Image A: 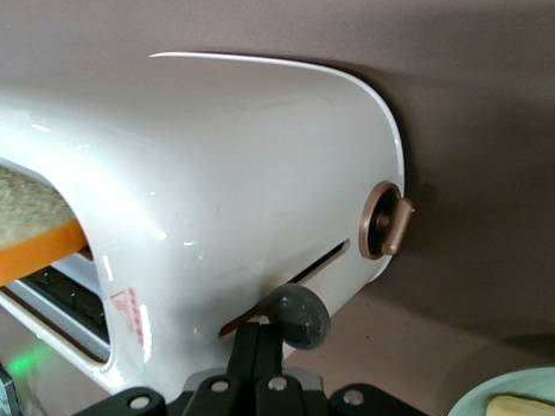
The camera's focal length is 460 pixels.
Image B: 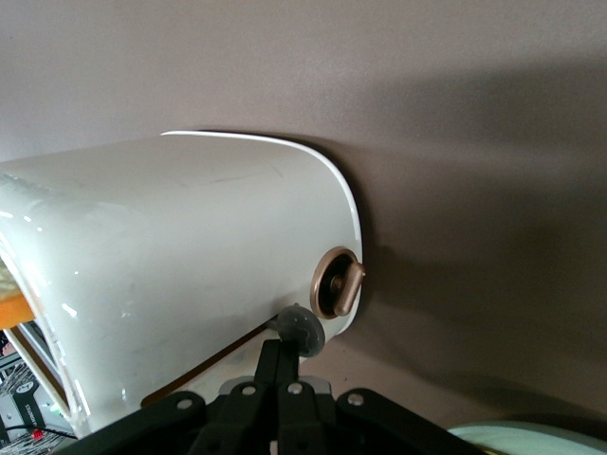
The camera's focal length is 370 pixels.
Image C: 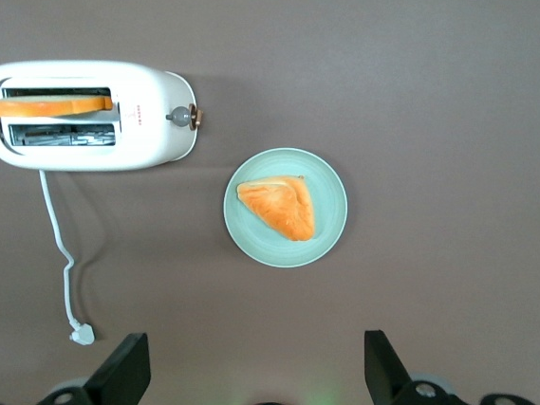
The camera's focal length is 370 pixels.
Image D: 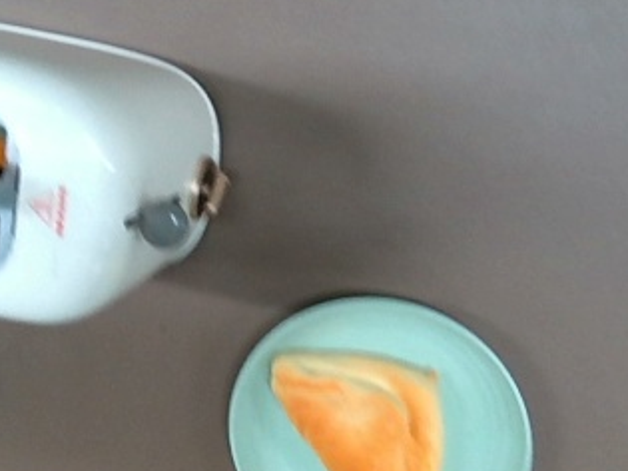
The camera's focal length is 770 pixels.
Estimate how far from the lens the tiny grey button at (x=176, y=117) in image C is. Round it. The tiny grey button at (x=176, y=117) in image C sits about 45 centimetres away.
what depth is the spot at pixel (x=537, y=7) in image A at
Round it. 19 centimetres or so.
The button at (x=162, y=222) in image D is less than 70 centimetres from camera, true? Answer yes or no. yes
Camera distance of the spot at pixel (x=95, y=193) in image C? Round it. 62 centimetres.
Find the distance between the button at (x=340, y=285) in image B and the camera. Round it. 19 centimetres, roughly.
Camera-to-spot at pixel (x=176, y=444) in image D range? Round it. Estimated at 56 centimetres.
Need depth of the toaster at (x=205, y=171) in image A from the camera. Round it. It's roughly 15 centimetres from the lens.
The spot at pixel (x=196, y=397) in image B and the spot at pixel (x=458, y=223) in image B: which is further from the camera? The spot at pixel (x=458, y=223) in image B, I'd say.
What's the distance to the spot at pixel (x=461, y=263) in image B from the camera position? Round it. The spot at pixel (x=461, y=263) in image B sits about 19 centimetres away.
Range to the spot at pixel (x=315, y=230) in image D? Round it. About 50 centimetres from the camera.
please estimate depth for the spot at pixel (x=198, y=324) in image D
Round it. Its depth is about 53 centimetres.
